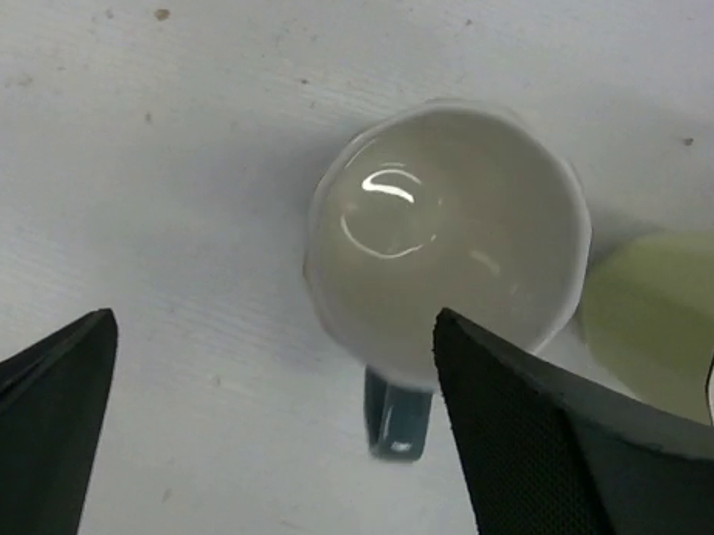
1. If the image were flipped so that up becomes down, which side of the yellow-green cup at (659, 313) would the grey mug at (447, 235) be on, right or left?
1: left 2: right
1: left
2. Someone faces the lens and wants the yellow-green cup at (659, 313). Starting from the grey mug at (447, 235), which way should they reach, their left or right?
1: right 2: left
2: left
